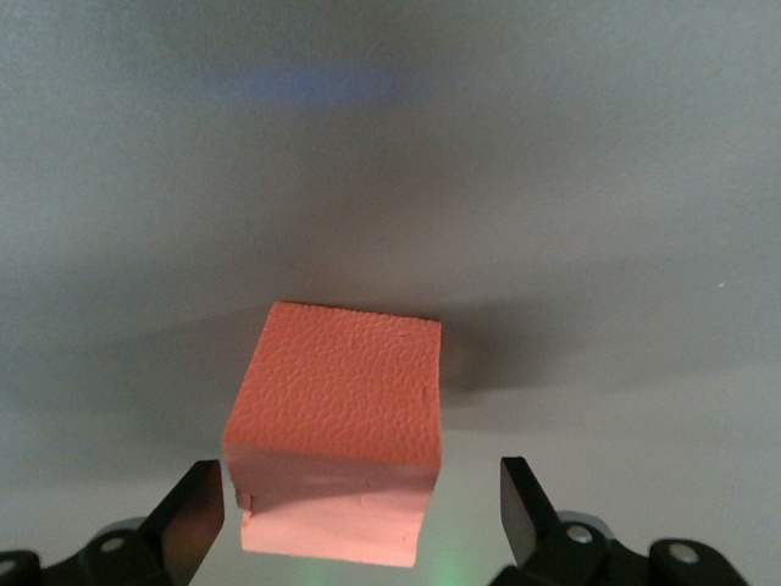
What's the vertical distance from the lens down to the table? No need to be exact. 132 millimeters
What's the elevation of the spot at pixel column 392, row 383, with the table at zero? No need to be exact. 32 millimeters
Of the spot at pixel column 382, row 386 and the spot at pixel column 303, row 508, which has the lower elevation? The spot at pixel column 382, row 386
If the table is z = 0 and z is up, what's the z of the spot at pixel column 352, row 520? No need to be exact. 60 millimeters
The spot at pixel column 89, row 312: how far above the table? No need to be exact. 0 millimeters
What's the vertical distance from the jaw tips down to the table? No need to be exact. 38 millimeters
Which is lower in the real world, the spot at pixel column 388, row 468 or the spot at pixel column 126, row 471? The spot at pixel column 126, row 471
